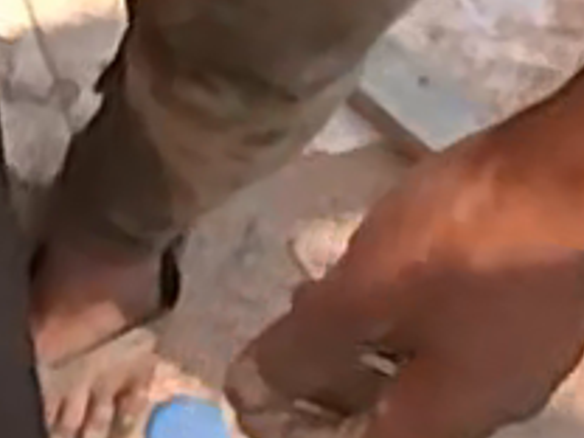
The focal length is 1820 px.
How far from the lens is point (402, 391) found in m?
0.514

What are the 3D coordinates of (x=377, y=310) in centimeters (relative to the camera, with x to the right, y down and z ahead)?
(2.3, 2.5, 50.7)

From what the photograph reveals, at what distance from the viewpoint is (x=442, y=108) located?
134.6 centimetres

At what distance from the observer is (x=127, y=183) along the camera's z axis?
1094 mm

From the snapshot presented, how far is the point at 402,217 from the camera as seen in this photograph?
49.8 centimetres

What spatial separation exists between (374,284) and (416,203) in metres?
0.028

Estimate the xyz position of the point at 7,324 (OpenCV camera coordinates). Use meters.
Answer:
(-0.104, 0.039, 0.657)

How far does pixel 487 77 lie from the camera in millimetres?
1353

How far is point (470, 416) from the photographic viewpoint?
0.512 metres

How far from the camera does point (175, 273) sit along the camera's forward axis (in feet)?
4.005

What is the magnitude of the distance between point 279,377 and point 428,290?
6.4cm

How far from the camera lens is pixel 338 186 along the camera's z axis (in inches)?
51.07

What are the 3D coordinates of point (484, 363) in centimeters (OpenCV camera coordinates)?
(5.2, 3.9, 50.3)

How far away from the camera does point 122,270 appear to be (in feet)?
4.008
